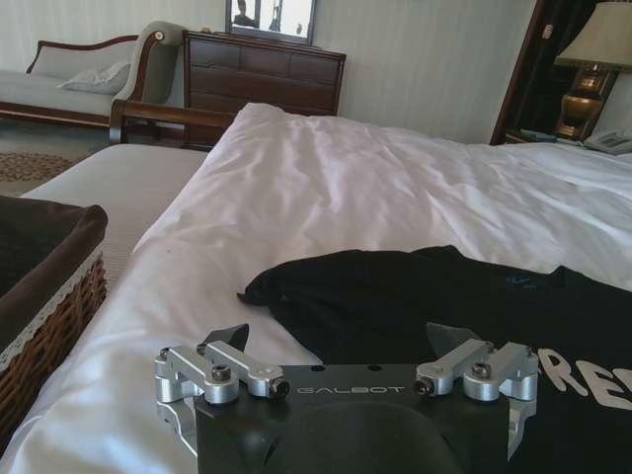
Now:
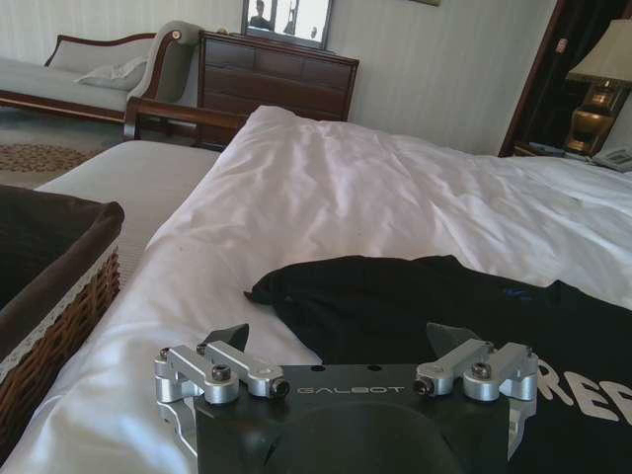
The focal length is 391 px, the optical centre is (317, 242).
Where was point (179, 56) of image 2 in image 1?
[163, 57]
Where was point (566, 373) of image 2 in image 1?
[578, 362]
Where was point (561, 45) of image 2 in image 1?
[547, 31]
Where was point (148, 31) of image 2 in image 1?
[131, 33]
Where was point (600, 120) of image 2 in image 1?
[590, 105]
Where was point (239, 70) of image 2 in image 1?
[225, 69]
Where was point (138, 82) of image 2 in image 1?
[123, 85]
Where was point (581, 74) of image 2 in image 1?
[569, 59]
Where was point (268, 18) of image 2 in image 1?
[251, 16]
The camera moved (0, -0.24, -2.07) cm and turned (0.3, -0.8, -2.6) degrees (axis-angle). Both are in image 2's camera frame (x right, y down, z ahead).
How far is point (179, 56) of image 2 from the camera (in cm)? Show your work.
Match in image 1: (163, 57)
Lens distortion: small
Corrected for the turn = (163, 57) rotated by (-0.3, 0.8, 2.6) degrees = (178, 54)
Disparity in y = 54 - 56 = -2 px, too small to triangulate
Estimated depth ≈ 269.0 cm
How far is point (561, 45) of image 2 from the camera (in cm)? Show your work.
Match in image 1: (547, 31)
Lens distortion: small
Corrected for the turn = (547, 31) rotated by (-0.3, 0.8, 2.6) degrees = (563, 43)
Disparity in x = 563 - 561 = 2 px, too small to triangulate
Estimated depth ≈ 310.6 cm
